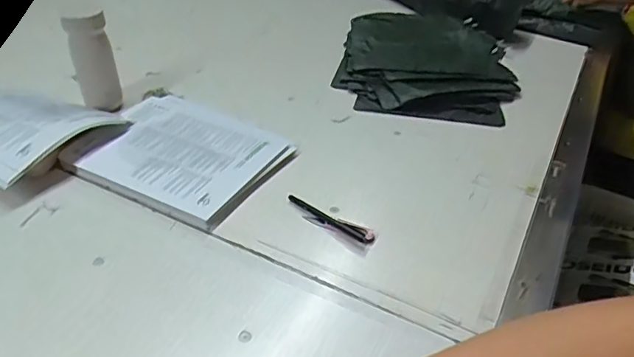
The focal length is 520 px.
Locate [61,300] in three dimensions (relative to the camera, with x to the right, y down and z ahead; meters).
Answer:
(-0.297, 0.142, 0.606)

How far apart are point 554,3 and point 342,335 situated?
3.847 ft

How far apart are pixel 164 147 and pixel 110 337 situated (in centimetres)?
33.8

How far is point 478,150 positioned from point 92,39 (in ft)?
2.18

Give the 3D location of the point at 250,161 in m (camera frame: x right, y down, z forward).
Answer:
(-0.101, -0.026, 0.791)

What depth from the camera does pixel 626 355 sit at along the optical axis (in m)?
0.29

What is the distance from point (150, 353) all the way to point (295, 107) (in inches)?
21.24

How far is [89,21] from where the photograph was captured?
837mm

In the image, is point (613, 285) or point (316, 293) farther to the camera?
point (613, 285)

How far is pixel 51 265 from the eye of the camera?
64.6 cm

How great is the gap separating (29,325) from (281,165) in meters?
0.40

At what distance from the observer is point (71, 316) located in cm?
58.9

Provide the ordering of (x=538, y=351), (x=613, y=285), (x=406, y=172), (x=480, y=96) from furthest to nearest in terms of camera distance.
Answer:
(x=613, y=285) → (x=480, y=96) → (x=406, y=172) → (x=538, y=351)

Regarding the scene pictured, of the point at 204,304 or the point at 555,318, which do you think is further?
the point at 204,304

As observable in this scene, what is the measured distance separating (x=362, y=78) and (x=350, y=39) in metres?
0.17

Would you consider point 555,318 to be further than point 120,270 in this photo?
No

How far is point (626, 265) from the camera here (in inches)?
49.96

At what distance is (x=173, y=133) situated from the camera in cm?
84.9

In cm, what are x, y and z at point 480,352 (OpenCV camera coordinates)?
(10.4, 11.1, 33.1)

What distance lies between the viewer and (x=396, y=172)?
822mm

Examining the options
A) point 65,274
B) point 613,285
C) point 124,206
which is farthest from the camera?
point 613,285

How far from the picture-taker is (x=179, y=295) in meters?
0.61

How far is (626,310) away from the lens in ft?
1.01
